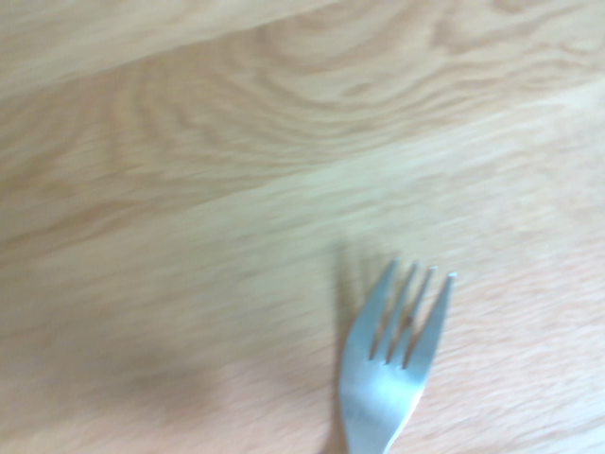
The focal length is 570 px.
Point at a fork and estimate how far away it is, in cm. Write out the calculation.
Pixel: (381, 385)
Endpoints: (345, 346), (429, 371)
Size in the image = √((429 - 345)² + (371 - 346)²) = 88 px
Actual size ≈ 2.7 cm
Depth = focal length × actual size / size in the image = 570 × 2.7 / 88 = 17.5 cm
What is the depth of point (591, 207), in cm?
19.2
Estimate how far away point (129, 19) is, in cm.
18.7
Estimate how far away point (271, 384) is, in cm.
18.1
